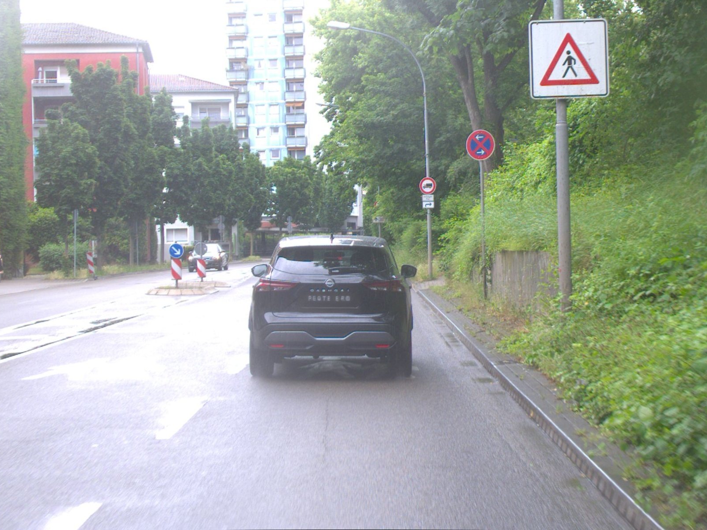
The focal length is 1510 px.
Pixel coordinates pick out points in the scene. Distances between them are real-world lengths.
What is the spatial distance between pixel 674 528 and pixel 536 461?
285 centimetres

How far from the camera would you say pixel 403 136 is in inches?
2463

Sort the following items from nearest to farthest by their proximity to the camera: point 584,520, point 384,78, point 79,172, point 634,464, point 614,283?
point 584,520, point 634,464, point 614,283, point 384,78, point 79,172

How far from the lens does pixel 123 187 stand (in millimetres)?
78793

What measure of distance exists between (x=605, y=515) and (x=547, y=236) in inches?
493

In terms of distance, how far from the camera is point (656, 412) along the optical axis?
8.92 m

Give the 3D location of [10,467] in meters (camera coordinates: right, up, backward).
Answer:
(-2.36, -1.39, -10.44)

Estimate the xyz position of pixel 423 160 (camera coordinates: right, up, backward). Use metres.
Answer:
(2.97, 4.40, -63.91)

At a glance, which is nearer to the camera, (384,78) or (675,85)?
(675,85)

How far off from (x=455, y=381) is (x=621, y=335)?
5.15 metres

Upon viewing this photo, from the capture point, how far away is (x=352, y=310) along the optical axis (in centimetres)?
1575

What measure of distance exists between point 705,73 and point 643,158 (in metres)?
2.15

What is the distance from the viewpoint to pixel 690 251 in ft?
42.8

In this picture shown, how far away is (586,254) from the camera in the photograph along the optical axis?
55.1 ft

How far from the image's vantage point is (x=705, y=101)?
19.1m

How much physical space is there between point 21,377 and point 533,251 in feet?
32.4

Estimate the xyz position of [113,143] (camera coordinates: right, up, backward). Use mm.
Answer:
(-12433, 6250, -78488)

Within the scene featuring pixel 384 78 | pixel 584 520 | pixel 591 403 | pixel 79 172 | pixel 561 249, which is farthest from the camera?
pixel 79 172

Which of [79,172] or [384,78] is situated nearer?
[384,78]

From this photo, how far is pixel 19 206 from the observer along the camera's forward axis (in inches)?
2762

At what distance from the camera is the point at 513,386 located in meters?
16.0

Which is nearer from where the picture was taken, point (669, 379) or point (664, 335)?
point (669, 379)

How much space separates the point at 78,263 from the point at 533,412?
5920cm
